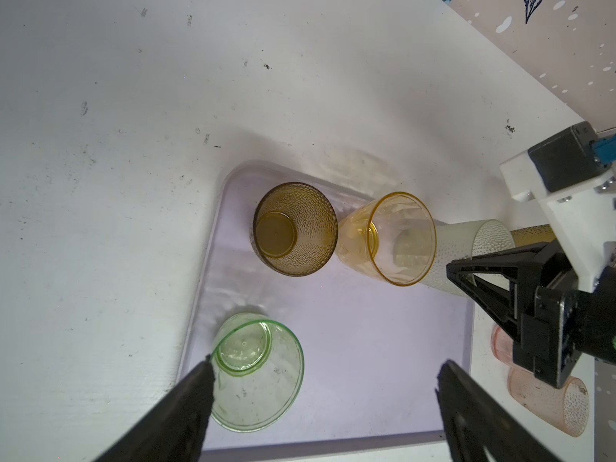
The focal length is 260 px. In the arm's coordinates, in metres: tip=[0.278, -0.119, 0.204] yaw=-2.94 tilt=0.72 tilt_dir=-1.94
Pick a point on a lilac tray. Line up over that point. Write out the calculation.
Lilac tray: at (378, 334)
Spot straight below the gripper: (240, 300)
Gap right in the picture ≈ 0.169 m
Gap up in the picture ≈ -0.050 m
Picture right, in the arm's axes = (cos(yaw), sin(yaw)) = (cos(-2.94), sin(-2.94)) = (-0.980, -0.200)
Picture up, in the arm's axes = (-sin(yaw), cos(yaw)) = (0.200, -0.980)
Move = gap right × picture right + gap up × picture up = 0.169 × (-0.980, -0.200) + (-0.050) × (0.200, -0.980) = (-0.176, 0.015) m
Goal = tip + move = (0.278, -0.119) + (-0.176, 0.015) = (0.102, -0.104) m
Length of the move = √((-0.176)² + 0.015²) = 0.177 m
Lined up before moving (within 0.02 m)? 0.177 ≥ 0.02, so no
